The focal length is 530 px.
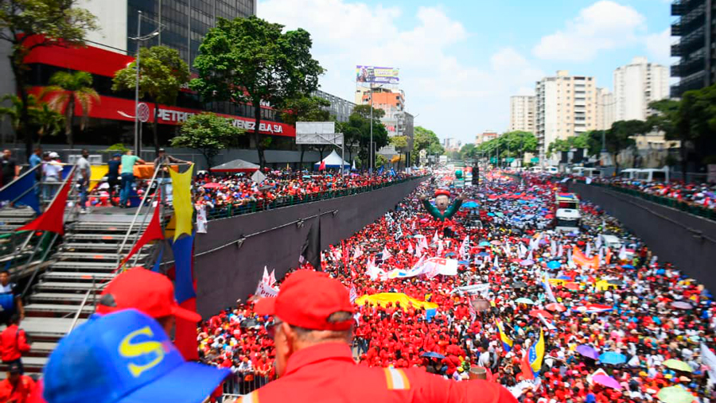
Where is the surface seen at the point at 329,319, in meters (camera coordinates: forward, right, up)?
(2.23, -0.12, -0.50)

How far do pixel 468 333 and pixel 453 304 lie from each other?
8.98 ft

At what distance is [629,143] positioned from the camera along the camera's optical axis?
66.4 m

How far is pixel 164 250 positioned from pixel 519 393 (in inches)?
313

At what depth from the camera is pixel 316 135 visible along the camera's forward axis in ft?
140

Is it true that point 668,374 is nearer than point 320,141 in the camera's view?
Yes

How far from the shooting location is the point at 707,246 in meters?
20.9

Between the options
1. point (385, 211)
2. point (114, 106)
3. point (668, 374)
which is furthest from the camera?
point (385, 211)

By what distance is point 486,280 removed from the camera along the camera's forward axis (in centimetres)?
2094

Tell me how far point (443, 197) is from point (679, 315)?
73.3 ft

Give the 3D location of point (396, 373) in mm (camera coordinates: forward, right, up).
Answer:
(2152, 157, -701)

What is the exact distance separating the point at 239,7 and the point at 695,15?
144ft

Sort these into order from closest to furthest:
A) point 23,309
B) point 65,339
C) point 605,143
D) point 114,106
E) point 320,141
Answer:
1. point 65,339
2. point 23,309
3. point 114,106
4. point 320,141
5. point 605,143

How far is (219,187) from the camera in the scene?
21859 mm

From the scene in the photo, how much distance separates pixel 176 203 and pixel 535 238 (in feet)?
70.8

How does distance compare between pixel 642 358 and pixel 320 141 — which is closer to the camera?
pixel 642 358

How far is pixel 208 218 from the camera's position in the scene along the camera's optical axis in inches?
691

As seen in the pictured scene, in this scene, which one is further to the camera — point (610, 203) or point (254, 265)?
point (610, 203)

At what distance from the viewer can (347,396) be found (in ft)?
6.51

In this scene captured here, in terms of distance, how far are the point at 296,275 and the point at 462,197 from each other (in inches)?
1731

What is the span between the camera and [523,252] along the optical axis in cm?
2553

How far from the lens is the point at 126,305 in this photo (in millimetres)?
2480

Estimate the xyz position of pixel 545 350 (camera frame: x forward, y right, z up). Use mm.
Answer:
(13852, 4920, -3927)
